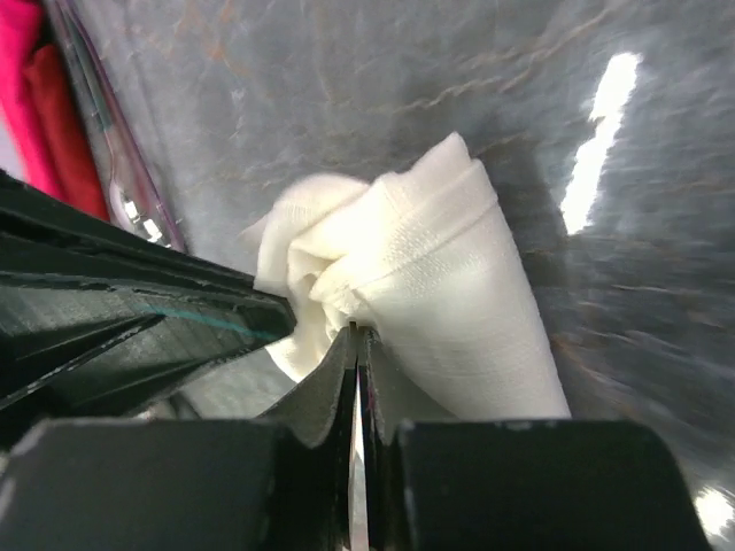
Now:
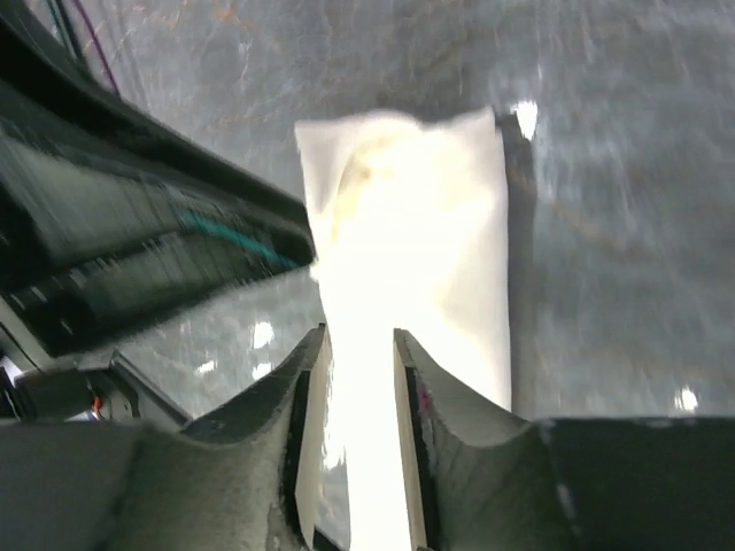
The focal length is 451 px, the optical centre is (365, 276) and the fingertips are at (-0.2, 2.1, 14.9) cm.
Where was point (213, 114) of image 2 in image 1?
[213, 164]
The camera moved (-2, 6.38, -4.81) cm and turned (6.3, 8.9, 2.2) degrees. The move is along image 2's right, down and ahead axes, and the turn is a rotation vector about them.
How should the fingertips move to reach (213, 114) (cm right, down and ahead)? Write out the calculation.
Same point in image 1: (213, 164)
Lens distortion: small
Corrected for the turn = (213, 164) rotated by (-6.3, -8.9, -2.2) degrees = (131, 217)
Shift in y = 217 − 114 = 103 px
Pixels from centre = 217 − 276 = -59 px
Depth = (focal length × move down − pixels from centre × move ahead) / shift = (451 × 6.38 − (-59) × (-4.81)) / 103 = (2877.38 − 283.79) / 103 = 2593.59 / 103 = 25.2 cm
Right of the camera ≈ -8.6 cm
Down from the camera ≈ -9.2 cm
From the fingertips = (right, down, depth) − fingertips = (-8.6, -9.2, 25.2) − (-0.2, 2.1, 14.9) = (-8.4, -11.3, 10.3) cm
Between the fingers? no
